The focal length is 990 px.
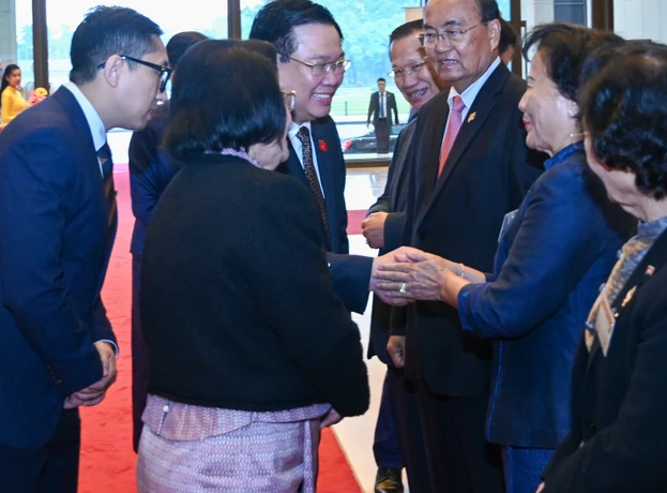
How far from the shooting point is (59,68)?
15.3 metres

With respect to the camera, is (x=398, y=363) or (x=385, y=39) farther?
(x=385, y=39)

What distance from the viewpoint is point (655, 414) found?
1.37 metres

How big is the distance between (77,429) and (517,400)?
3.30 ft

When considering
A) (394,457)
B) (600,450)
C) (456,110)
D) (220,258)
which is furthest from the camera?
(394,457)

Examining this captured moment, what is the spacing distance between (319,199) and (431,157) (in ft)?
1.19

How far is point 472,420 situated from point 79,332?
1.15 metres

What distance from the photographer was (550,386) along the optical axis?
6.90ft

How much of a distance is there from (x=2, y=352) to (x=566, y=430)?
1.18 m

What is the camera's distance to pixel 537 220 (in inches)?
79.3

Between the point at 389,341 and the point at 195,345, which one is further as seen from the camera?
the point at 389,341

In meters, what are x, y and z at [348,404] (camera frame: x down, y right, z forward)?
(0.31, 0.03, 1.94)

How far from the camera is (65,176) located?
1.98m

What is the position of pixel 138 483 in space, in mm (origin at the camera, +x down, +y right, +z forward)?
(480, -395, 1988)

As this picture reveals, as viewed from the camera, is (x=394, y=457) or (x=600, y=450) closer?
(x=600, y=450)

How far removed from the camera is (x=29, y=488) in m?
2.09

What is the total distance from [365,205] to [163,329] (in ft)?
34.2

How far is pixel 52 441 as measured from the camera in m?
2.19

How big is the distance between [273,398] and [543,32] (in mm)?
1033

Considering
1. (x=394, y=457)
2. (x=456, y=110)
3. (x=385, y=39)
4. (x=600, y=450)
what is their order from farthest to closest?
(x=385, y=39) → (x=394, y=457) → (x=456, y=110) → (x=600, y=450)

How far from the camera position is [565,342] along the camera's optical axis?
2096 mm

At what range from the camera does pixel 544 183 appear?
2.03m

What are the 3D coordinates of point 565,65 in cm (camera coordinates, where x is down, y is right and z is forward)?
(-39, 50, 211)
